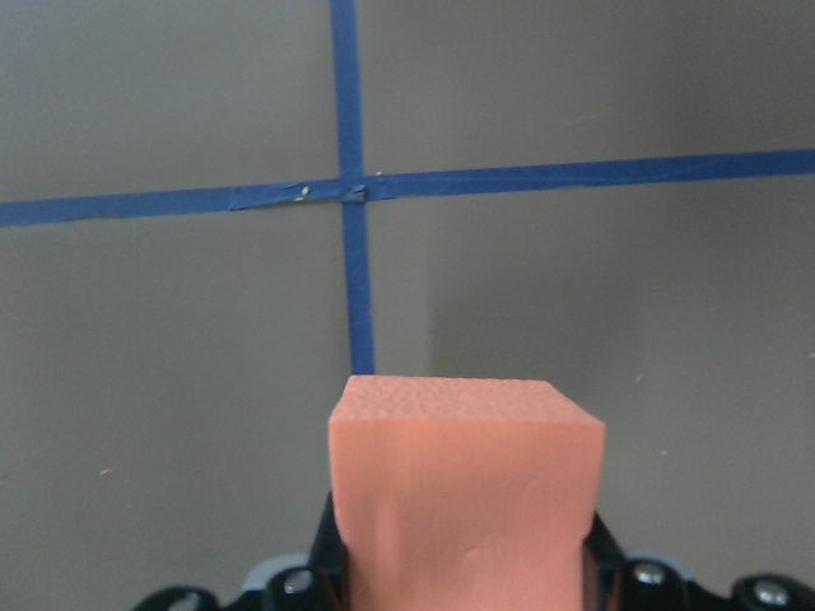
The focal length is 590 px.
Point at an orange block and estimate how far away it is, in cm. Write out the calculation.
Location: (465, 480)
Endpoints: (334, 493), (596, 493)
Apparent size = 596 - 334 = 262 px
Actual size ≈ 5.6 cm
Depth = focal length × actual size / apparent size = 590 × 5.6 / 262 = 12.6 cm
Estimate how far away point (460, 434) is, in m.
0.124
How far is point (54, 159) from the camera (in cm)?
23.9
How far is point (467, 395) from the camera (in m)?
0.152
